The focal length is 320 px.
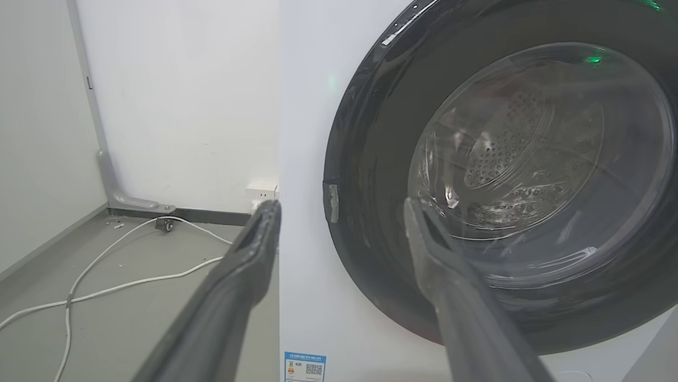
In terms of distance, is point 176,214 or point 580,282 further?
point 176,214

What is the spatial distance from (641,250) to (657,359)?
0.571 meters

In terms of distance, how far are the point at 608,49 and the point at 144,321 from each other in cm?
97.8

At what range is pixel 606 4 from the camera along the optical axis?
259 millimetres

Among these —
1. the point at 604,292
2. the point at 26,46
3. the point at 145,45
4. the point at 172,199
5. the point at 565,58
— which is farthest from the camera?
the point at 172,199

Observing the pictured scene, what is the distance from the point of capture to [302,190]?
0.380 meters

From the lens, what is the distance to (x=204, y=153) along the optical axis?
1032 mm

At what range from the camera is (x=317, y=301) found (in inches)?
18.16

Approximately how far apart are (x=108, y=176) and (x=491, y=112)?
115.5 centimetres

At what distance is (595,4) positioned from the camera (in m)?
0.261

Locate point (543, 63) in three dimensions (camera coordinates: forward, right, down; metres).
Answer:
(0.313, 0.212, -0.133)

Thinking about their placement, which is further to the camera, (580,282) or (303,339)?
(303,339)

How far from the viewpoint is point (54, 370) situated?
2.066 ft

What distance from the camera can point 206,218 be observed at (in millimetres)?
1152

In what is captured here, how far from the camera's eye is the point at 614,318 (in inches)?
15.17

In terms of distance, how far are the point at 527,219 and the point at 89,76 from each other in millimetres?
1168

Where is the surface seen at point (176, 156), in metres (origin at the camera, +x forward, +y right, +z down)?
(1.039, -0.532, -0.113)

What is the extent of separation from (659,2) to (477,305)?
372 mm

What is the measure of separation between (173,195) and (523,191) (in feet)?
3.544

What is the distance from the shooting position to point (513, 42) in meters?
0.289

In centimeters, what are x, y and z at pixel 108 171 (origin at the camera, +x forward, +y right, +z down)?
(103.5, -75.4, -6.5)

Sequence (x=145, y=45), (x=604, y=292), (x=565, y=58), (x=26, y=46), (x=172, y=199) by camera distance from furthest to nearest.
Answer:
(x=172, y=199), (x=145, y=45), (x=26, y=46), (x=604, y=292), (x=565, y=58)
